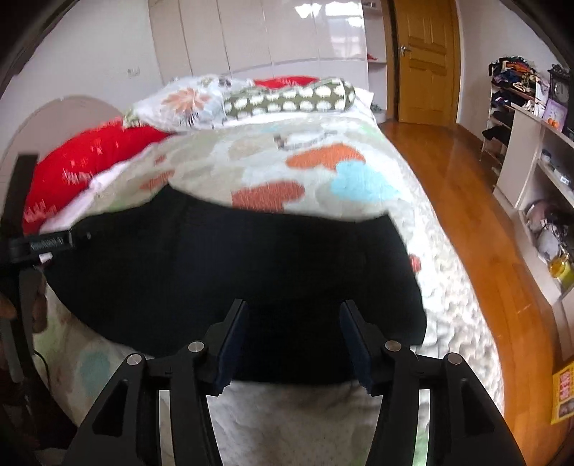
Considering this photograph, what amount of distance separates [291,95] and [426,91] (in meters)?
2.448

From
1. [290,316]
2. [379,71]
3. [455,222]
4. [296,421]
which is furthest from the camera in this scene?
[379,71]

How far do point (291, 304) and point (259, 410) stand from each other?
0.079 m

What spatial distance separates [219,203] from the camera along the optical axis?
27.7cm

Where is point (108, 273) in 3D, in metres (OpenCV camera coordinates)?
(-0.229, 0.033, 0.203)

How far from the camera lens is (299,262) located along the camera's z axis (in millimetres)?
180

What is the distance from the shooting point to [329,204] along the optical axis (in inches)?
9.53

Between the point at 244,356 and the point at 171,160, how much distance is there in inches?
20.09

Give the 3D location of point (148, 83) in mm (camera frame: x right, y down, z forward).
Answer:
(-1556, -1770, 1498)

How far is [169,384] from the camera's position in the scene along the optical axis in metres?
0.060

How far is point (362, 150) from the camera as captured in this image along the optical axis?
1.046 feet

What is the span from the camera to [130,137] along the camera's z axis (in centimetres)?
60.3

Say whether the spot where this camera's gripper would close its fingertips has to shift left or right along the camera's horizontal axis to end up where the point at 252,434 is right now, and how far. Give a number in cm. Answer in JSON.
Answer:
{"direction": "left", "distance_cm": 2.6}

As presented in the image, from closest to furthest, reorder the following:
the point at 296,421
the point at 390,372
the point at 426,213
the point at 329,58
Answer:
the point at 390,372
the point at 296,421
the point at 426,213
the point at 329,58

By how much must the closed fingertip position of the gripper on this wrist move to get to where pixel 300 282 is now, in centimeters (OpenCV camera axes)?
(0.5, -0.9, 3.8)

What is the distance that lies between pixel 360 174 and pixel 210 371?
0.914 feet

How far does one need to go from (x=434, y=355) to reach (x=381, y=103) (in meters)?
2.845

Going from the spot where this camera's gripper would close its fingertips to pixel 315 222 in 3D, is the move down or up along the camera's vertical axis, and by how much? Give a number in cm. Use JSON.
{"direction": "up", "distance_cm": 6.0}

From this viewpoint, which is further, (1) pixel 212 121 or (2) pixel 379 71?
(2) pixel 379 71

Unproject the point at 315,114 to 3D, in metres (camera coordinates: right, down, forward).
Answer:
(0.065, -0.378, 0.546)

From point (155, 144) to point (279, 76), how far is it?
1.590m

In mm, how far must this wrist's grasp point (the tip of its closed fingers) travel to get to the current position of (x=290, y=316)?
24

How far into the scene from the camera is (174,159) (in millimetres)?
454

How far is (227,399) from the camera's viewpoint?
116mm

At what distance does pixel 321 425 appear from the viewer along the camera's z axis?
0.100 meters

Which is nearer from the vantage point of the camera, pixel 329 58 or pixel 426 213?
pixel 426 213

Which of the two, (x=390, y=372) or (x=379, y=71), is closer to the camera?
(x=390, y=372)
